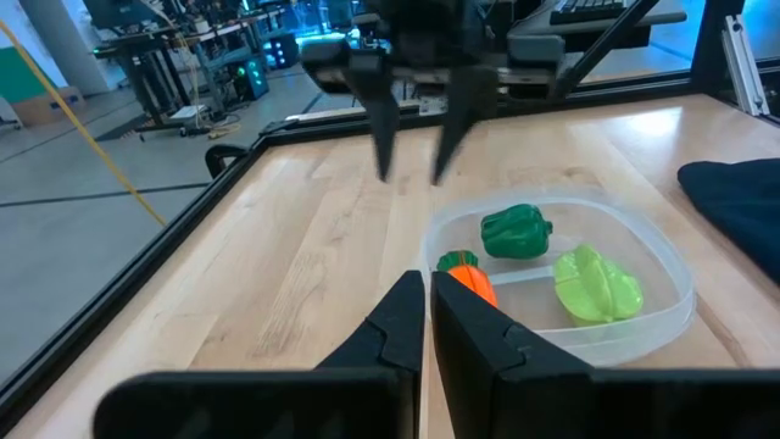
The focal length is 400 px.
**Question:** Does the dark green toy pepper measure less than 0.026 m from side to side? Reply YES or NO.
**Answer:** NO

